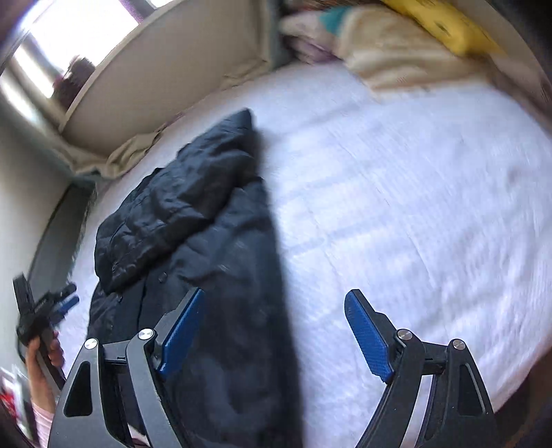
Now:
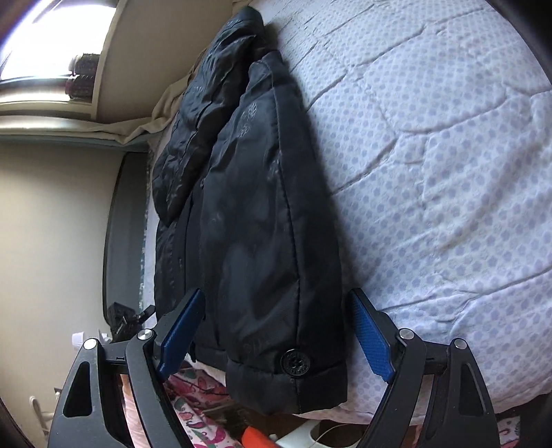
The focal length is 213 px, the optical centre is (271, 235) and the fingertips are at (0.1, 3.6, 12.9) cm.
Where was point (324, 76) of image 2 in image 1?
[300, 233]
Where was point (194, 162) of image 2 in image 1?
[154, 252]
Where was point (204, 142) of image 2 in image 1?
[171, 238]
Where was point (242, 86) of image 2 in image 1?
[221, 202]
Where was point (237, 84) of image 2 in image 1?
[218, 199]
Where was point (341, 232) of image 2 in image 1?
[296, 356]
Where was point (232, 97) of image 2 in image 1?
[211, 210]
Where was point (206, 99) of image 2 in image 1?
[185, 198]
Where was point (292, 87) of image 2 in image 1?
[272, 232]
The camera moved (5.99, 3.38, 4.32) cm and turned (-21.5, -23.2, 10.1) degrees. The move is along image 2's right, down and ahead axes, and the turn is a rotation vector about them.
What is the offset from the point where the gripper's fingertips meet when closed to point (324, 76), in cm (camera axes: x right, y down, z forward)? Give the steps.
In image 1: (300, 233)
Lens distortion: too large to triangulate
Depth by eye ≈ 12.5 cm
Right of the camera ≈ 4.0 cm
Down from the camera ≈ -12.1 cm
Offset = (right, down, depth) − fingertips = (4.0, -12.1, 12.5) − (0.1, 3.6, 12.9) = (3.9, -15.7, -0.4) cm
Between the fingers? no
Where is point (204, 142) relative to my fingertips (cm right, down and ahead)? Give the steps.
In image 1: (171, 238)
Lens distortion: large, but it has little effect on this depth
Corrected for the turn = (171, 238) rotated by (21.5, 23.2, -10.1) degrees = (257, 168)
Disparity in x = 257 − 204 = 53 px
Pixels from centre = 257 − 271 = -14 px
Depth = (focal length × move right − pixels from centre × move ahead) / disparity = (213 × 5.99 − (-14) × 4.32) / 53 = (1275.87 − (-60.48)) / 53 = 1336.35 / 53 = 25.2 cm
Right of the camera ≈ -8.9 cm
Down from the camera ≈ -12.3 cm
Offset = (right, down, depth) − fingertips = (-8.9, -12.3, 25.2) − (0.1, 3.6, 12.9) = (-9.0, -15.9, 12.3) cm
Between the fingers? no
